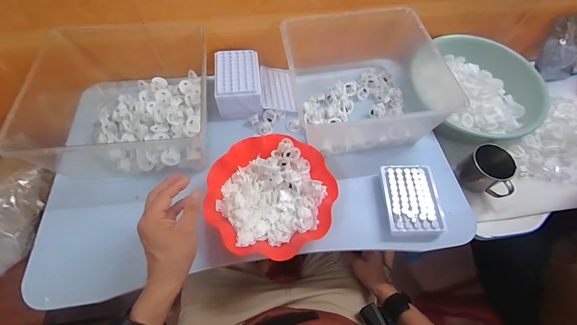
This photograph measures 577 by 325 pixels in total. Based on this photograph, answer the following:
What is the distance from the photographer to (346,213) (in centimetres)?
52.1

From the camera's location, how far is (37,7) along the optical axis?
0.50 m

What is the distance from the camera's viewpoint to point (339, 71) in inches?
26.89

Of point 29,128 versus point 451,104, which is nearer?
point 451,104

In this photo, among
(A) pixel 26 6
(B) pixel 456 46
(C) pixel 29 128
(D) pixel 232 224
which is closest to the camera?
(D) pixel 232 224

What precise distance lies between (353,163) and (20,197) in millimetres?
759

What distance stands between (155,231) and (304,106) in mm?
405

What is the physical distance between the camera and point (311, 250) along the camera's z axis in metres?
0.49

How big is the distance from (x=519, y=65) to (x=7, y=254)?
1252 mm

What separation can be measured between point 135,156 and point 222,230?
9.52 inches

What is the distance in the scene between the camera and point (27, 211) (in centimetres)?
63.7

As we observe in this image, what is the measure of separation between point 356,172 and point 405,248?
0.17m

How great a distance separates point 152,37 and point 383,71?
54.4cm

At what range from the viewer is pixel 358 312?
55.0 cm

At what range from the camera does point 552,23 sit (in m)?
0.65

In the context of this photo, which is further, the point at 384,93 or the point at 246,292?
the point at 384,93

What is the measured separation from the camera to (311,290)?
0.57m

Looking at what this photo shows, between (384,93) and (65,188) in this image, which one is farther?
(384,93)

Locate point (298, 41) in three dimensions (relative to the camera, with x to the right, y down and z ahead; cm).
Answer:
(2.3, -27.4, 60.8)

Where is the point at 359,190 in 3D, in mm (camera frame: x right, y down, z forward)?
(144, 57, 539)

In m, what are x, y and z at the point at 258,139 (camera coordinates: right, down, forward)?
(-0.057, -0.045, 0.524)

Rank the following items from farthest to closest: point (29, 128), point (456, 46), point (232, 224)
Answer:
point (29, 128), point (456, 46), point (232, 224)

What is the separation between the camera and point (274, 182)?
0.48 m
